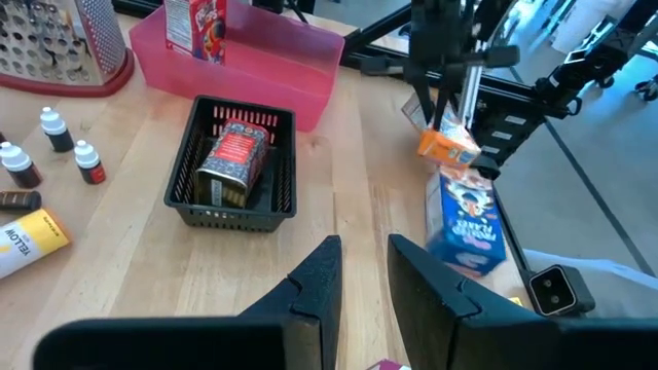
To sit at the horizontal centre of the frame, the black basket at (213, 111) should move right.
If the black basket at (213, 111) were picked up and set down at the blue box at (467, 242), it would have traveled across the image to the right.
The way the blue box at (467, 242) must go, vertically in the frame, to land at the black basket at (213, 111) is up.
